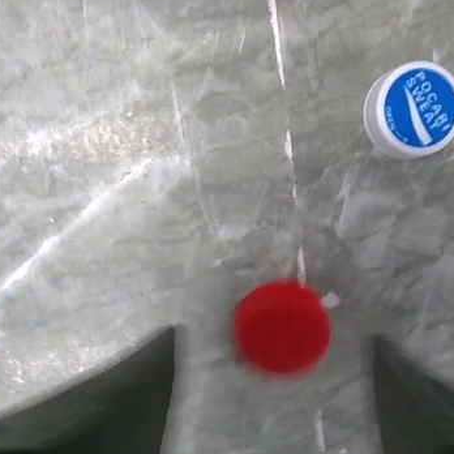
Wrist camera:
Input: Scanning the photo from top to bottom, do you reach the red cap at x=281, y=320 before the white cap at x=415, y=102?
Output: no
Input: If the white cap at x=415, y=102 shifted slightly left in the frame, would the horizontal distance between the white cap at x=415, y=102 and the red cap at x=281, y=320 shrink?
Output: yes
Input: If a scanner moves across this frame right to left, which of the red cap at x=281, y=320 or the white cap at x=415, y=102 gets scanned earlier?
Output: the white cap
